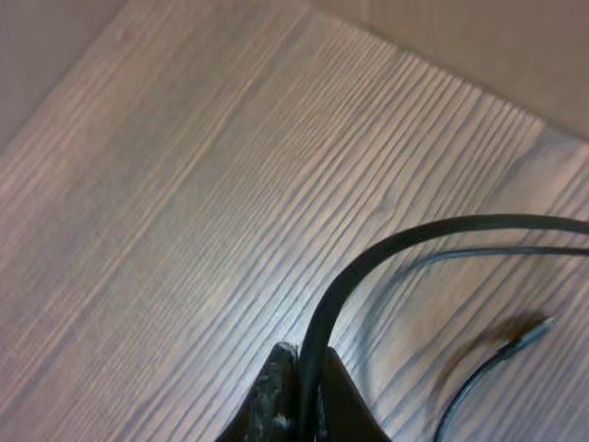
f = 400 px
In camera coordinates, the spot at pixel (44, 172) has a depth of 36 centimetres.
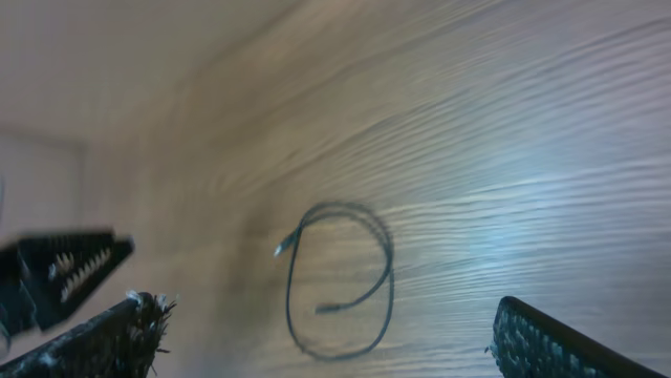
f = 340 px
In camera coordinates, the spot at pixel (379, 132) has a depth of 46 centimetres.
